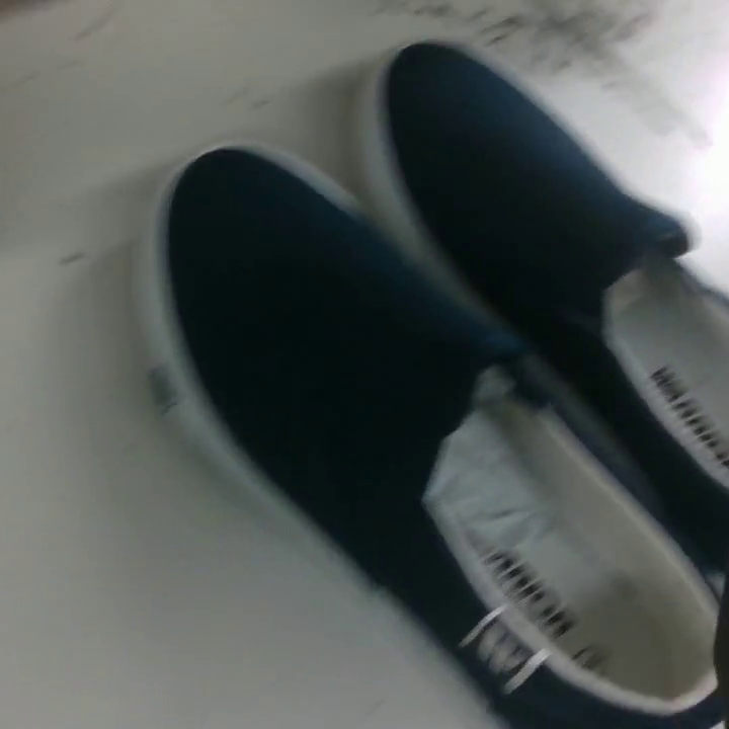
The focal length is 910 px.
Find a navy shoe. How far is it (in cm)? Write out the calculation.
Position in the image: (344, 391)
Edges: (348, 559), (522, 360)
Size in pixels = sqrt((522 - 348)^2 + (559 - 360)^2) = 264 px
Real size ≈ 9.0 cm
Distance = focal length * real size / size in pixels = 910 * 9.0 / 264 = 31.0 cm
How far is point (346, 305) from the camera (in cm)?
33.4
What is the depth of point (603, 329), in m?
0.334
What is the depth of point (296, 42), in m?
0.487
